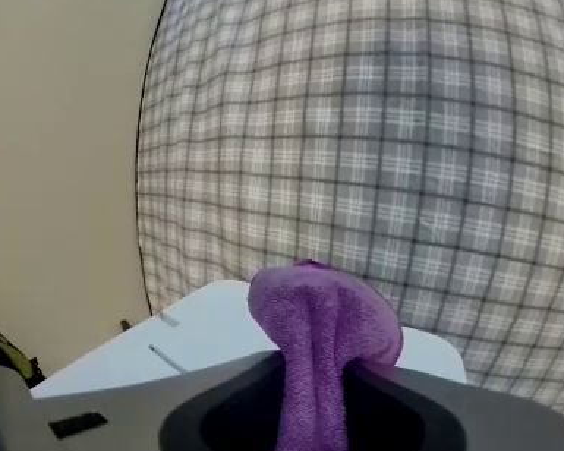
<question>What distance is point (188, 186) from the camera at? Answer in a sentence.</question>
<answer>Point (188, 186) sits about 63.7 centimetres away.</answer>
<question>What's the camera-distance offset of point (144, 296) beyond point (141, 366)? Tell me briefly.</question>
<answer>Roughly 72.9 centimetres farther from the camera.</answer>
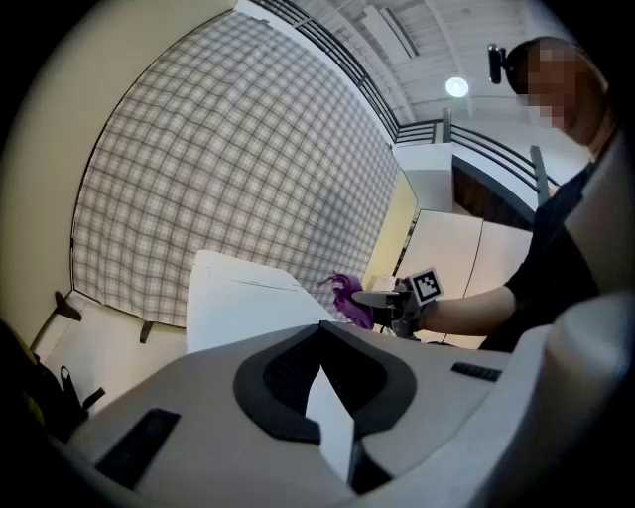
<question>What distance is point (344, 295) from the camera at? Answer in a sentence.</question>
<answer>Point (344, 295) sits about 33.0 centimetres away.</answer>
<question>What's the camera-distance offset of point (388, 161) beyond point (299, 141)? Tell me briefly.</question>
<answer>Roughly 54.7 centimetres farther from the camera.</answer>
